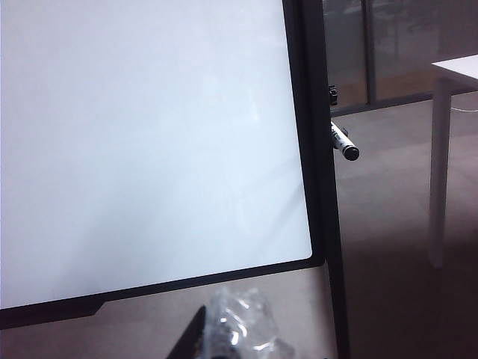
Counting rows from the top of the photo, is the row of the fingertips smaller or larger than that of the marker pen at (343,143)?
Larger
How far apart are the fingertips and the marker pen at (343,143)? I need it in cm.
Roughly 33.6 cm
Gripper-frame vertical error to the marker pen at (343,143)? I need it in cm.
Down by 9.1 cm
